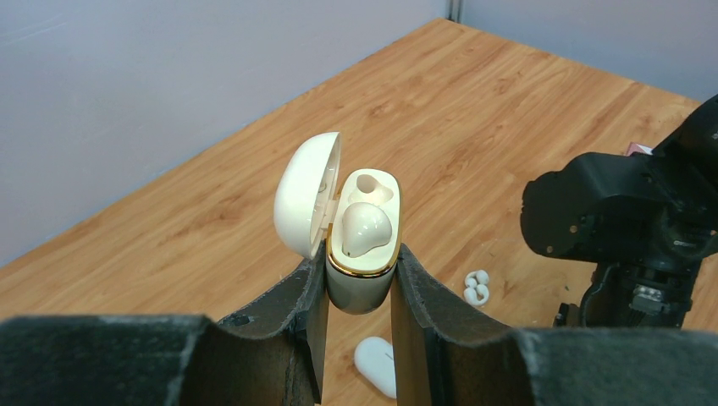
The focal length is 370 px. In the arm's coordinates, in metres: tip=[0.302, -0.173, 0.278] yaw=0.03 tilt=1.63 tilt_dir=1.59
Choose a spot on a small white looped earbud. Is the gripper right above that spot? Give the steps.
Small white looped earbud: pixel (365, 219)
Spot straight below the gripper: (362, 249)
Error right in the image ~ 0.005 m
Error up in the image ~ -0.018 m (measured in the arm's xy plane; from this camera angle, the point appears above the landing spot)
Image right, in the arm's axes = (cos(yaw), sin(yaw)) = (cos(0.03), sin(0.03)) = (1.000, 0.030)
Image up, in the arm's axes = (-sin(yaw), cos(yaw)) = (-0.030, 1.000)
Move = error right * image right + error up * image up = 0.005 * (1.000, 0.030) + (-0.018) * (-0.030, 1.000) = (0.006, -0.018) m
Target = tip + move = (0.302, -0.173) + (0.006, -0.018) = (0.308, -0.191) m
Length of the move = sqrt(0.006**2 + (-0.018)**2) = 0.019 m
Lined up (within 0.02 m)? 0.019 < 0.02, so yes
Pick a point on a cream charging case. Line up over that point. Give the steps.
Cream charging case: pixel (317, 209)
Spot straight below the gripper: (362, 249)
Error right in the image ~ -0.008 m
Error up in the image ~ -0.016 m (measured in the arm's xy plane; from this camera angle, the point appears above the landing spot)
Image right, in the arm's axes = (cos(yaw), sin(yaw)) = (cos(0.03), sin(0.03)) = (1.000, 0.030)
Image up, in the arm's axes = (-sin(yaw), cos(yaw)) = (-0.030, 1.000)
Move = error right * image right + error up * image up = -0.008 * (1.000, 0.030) + (-0.016) * (-0.030, 1.000) = (-0.008, -0.016) m
Target = tip + move = (0.302, -0.173) + (-0.008, -0.016) = (0.294, -0.189) m
Length of the move = sqrt((-0.008)**2 + (-0.016)**2) = 0.018 m
Lined up before moving (within 0.02 m)? 0.018 < 0.02, so yes
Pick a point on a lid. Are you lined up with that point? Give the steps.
Lid: pixel (307, 183)
Spot straight below the gripper: (362, 249)
Error right in the image ~ -0.009 m
Error up in the image ~ -0.013 m (measured in the arm's xy plane; from this camera angle, the point appears above the landing spot)
Image right, in the arm's axes = (cos(yaw), sin(yaw)) = (cos(0.03), sin(0.03)) = (1.000, 0.030)
Image up, in the arm's axes = (-sin(yaw), cos(yaw)) = (-0.030, 1.000)
Move = error right * image right + error up * image up = -0.009 * (1.000, 0.030) + (-0.013) * (-0.030, 1.000) = (-0.009, -0.013) m
Target = tip + move = (0.302, -0.173) + (-0.009, -0.013) = (0.293, -0.186) m
Length of the move = sqrt((-0.009)**2 + (-0.013)**2) = 0.016 m
Lined up (within 0.02 m)? 0.016 < 0.02, so yes
